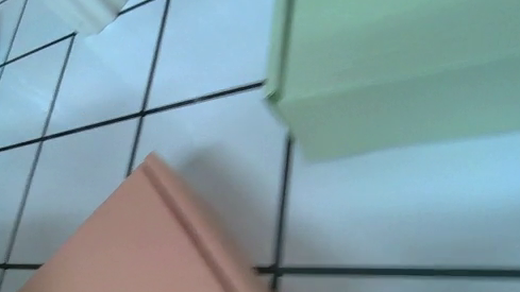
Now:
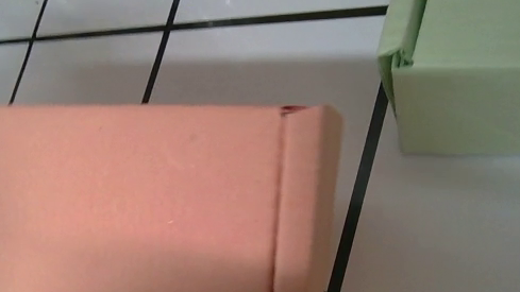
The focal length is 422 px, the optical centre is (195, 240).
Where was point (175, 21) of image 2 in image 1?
[146, 109]
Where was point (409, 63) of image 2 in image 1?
[282, 96]
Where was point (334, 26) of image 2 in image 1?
[253, 93]
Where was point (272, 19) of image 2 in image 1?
[213, 96]
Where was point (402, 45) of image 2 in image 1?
[275, 90]
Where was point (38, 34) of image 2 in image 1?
[46, 135]
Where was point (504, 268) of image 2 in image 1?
[382, 224]
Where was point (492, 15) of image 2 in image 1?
[319, 66]
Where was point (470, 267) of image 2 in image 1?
[362, 228]
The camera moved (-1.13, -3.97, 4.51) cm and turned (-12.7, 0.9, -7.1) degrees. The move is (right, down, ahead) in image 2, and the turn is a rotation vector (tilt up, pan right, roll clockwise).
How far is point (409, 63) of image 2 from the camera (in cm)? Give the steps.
Same point in image 1: (282, 96)
Lens distortion: small
Without the rotation = (282, 96) rotated by (12.7, -0.9, 7.1) degrees = (309, -5)
Shift in x = 309 - 409 = -100 px
Pixels from centre = 309 - 195 = 114 px
Depth = (focal length * move right - pixels from centre * move ahead) / shift = (422 * (-1.13) - 114 * 4.51) / (-100) = (-476.86 - 514.14) / (-100) = -991 / (-100) = 9.9 cm
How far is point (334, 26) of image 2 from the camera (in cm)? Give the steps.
Same point in image 1: (253, 93)
Lens distortion: small
Without the rotation = (253, 93) rotated by (12.7, -0.9, 7.1) degrees = (278, -13)
Shift in x = 278 - 334 = -56 px
Pixels from centre = 278 - 195 = 83 px
Depth = (focal length * move right - pixels from centre * move ahead) / shift = (422 * (-1.13) - 83 * 4.51) / (-56) = (-476.86 - 374.33) / (-56) = -851.19 / (-56) = 15.2 cm
